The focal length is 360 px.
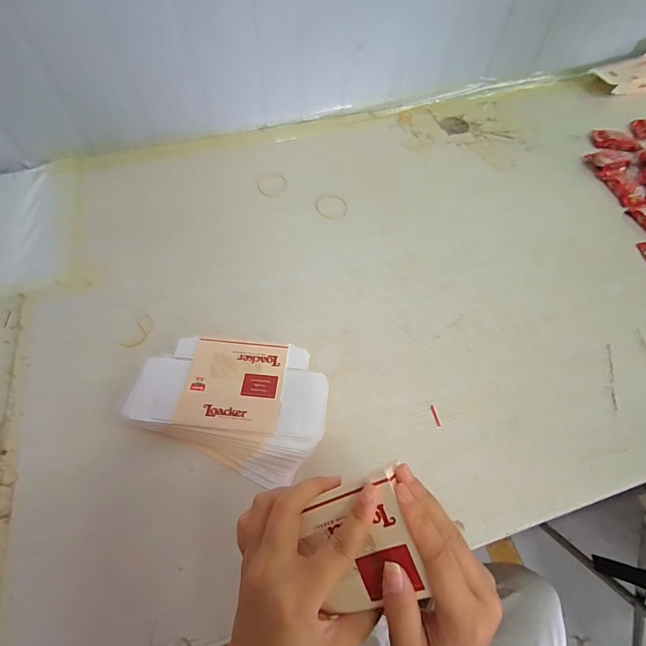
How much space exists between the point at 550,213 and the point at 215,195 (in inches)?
20.32

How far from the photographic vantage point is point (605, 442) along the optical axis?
15.16 inches

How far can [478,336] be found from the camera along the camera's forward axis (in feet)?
1.479

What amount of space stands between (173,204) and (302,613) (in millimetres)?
534

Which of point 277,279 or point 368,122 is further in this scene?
point 368,122

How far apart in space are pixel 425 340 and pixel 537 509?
203mm

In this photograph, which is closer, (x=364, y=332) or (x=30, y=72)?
(x=364, y=332)

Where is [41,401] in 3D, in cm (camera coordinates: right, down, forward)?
(-30.9, 8.6, 39.7)

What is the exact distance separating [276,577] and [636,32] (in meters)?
1.095

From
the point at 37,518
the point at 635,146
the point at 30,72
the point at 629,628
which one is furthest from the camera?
the point at 629,628

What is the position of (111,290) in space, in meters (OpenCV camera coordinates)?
(-0.277, -0.043, 0.475)

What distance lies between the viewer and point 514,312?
47.1 centimetres

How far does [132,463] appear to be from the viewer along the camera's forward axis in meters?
0.362

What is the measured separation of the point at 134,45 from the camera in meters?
0.522

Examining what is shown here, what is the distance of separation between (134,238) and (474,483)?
20.82 inches

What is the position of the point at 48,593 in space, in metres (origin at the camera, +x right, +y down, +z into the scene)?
(-0.240, 0.236, 0.316)

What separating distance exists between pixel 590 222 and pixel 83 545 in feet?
2.457

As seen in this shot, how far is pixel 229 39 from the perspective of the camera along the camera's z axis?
547mm

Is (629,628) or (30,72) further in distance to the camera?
(629,628)

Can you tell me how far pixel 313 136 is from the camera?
63.8 cm

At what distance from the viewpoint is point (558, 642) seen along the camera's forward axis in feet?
1.612

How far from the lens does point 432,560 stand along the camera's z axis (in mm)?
200

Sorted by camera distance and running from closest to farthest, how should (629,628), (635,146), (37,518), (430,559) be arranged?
(430,559)
(37,518)
(635,146)
(629,628)
